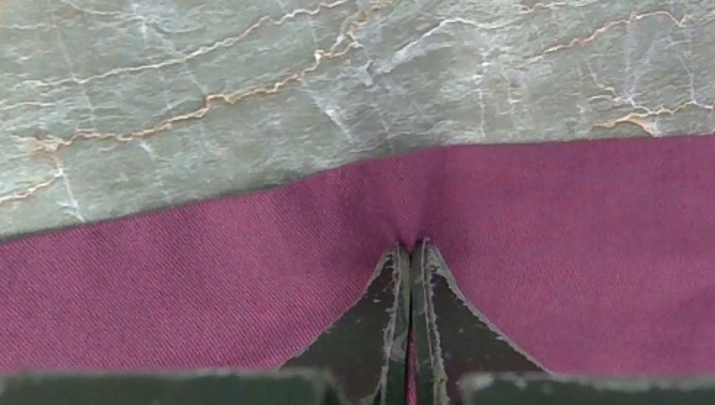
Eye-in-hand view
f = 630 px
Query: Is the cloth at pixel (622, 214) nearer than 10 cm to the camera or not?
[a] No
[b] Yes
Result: a
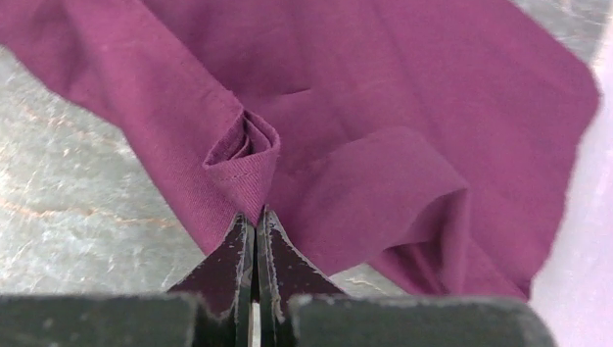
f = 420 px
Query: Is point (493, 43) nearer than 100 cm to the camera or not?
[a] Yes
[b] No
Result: a
